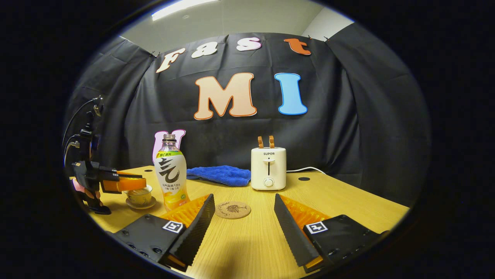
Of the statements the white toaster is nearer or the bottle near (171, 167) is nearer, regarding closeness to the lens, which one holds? the bottle is nearer
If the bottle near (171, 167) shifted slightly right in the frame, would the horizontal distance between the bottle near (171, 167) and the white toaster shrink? yes
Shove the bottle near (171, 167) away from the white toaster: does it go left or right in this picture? left
